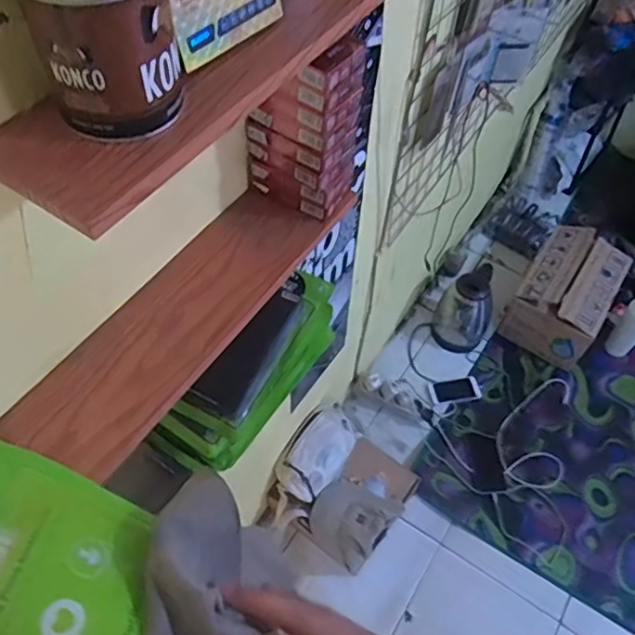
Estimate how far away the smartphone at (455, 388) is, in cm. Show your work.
Edges: (430, 396), (479, 387)
Actual size across the view ≈ 13.7 cm
Size in the image = √((479 - 430)² + (396 - 387)²) = 50 px
Focal length ≈ 600 px
Distance from the camera = focal length × actual size / size in the image = 600 × 13.7 / 50 = 164.4 cm
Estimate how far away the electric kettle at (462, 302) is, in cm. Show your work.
Edges: (484, 263), (450, 351)
Actual size across the view ≈ 27.0 cm
Size in the image = √((484 - 450)² + (351 - 263)²) = 94 px
Distance from the camera = focal length × actual size / size in the image = 600 × 27.0 / 94 = 172.3 cm
